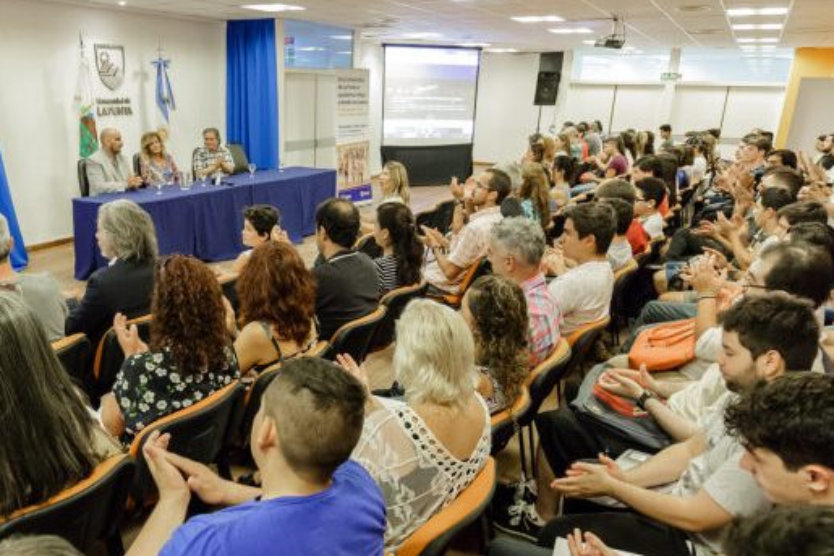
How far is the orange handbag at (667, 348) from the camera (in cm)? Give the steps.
Opposite edges: (628, 352), (695, 342)
Actual span ≈ 30.5 cm
Span in pixels = √((695 - 628)² + (352 - 342)²) = 68 px
Focal length ≈ 650 px
Distance = focal length × actual span / span in pixels = 650 × 30.5 / 68 = 291.5 cm
